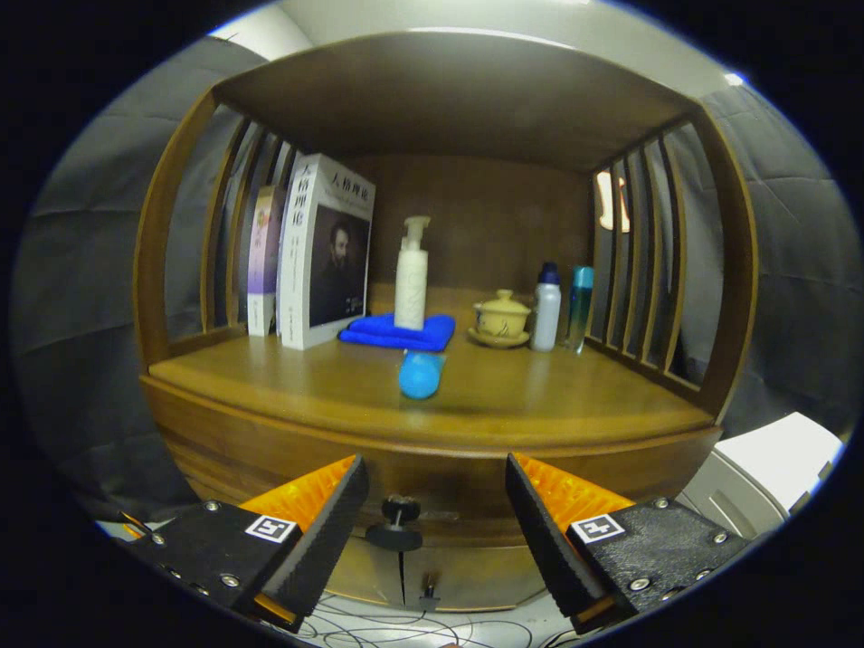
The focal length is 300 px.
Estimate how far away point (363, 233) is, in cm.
40.9
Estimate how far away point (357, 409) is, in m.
0.194
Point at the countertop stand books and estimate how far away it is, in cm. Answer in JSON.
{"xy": [324, 250], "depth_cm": 32.5}
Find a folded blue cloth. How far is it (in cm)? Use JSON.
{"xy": [399, 332], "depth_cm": 36.1}
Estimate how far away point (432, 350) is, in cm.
35.2
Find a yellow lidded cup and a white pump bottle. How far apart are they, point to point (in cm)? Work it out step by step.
Yellow lidded cup: pixel (500, 318), depth ≈ 37.5 cm
White pump bottle: pixel (411, 277), depth ≈ 39.0 cm
Offset in the image plane ≈ 13.3 cm
Depth offset = 39.0 − 37.5 = 1.5 cm
Total distance = √(offset in the image plane² + depth offset²) = √(13.3² + 1.5²) = 13.4 cm
